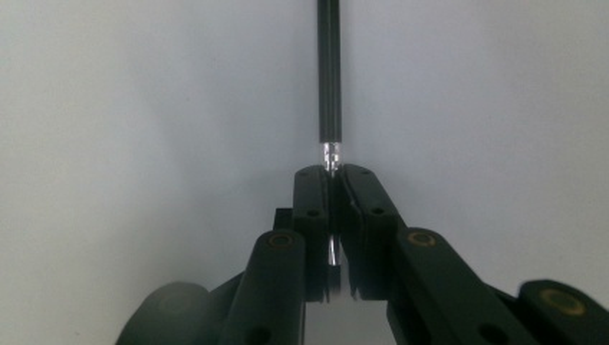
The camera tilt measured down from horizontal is 83°.
